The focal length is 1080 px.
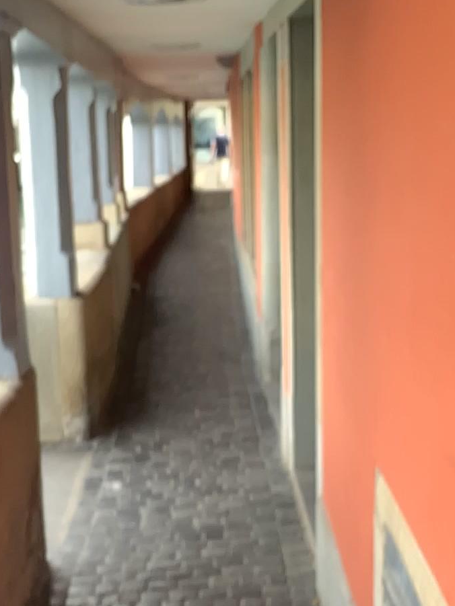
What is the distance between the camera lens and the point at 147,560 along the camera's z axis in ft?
12.9

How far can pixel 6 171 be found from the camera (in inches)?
137

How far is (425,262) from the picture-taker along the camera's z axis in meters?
1.89

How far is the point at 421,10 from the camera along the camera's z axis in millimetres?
1857

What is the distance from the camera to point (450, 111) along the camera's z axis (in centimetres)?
165

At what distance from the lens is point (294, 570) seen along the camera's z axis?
12.4 feet

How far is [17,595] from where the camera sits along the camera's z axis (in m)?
3.30

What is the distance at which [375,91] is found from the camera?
7.57 feet
